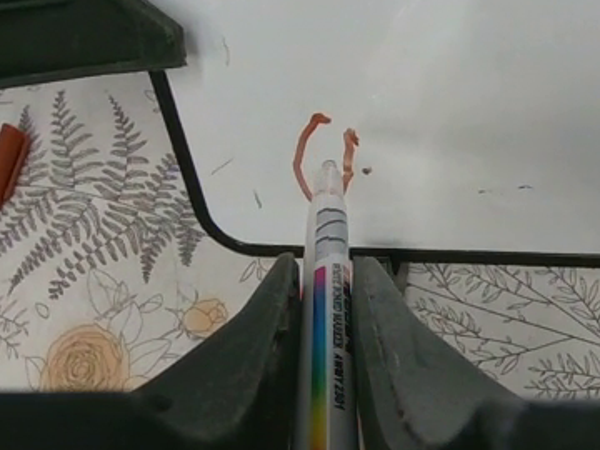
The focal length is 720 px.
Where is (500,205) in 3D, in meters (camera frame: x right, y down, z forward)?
(0.067, -0.006, 0.237)

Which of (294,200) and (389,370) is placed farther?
(294,200)

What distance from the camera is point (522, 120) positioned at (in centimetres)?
21.5

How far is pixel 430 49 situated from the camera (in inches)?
8.26

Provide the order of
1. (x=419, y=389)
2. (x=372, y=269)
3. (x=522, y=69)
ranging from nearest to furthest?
1. (x=419, y=389)
2. (x=372, y=269)
3. (x=522, y=69)

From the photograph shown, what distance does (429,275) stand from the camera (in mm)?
279

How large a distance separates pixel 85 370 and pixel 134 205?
73 millimetres

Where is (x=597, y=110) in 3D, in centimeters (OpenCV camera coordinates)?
(8.8, -3.4, 20.6)

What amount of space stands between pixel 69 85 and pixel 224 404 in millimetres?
314

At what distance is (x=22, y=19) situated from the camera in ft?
0.725

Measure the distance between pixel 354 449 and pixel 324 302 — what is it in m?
0.036

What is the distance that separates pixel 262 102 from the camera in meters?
0.239

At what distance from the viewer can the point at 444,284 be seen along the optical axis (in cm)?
27.6

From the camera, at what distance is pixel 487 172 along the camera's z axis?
9.07 inches

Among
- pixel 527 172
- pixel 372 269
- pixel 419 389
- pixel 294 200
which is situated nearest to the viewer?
pixel 419 389

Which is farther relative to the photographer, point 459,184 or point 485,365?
point 485,365

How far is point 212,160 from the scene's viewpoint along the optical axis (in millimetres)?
260

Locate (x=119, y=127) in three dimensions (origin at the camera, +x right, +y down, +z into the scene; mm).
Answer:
(-85, -46, 342)

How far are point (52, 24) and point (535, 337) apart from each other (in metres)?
0.195

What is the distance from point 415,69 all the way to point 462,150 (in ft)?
0.104

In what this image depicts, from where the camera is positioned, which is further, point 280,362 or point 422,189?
point 422,189

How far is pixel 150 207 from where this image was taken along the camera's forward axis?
1.062 ft

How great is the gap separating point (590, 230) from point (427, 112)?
6.7 cm
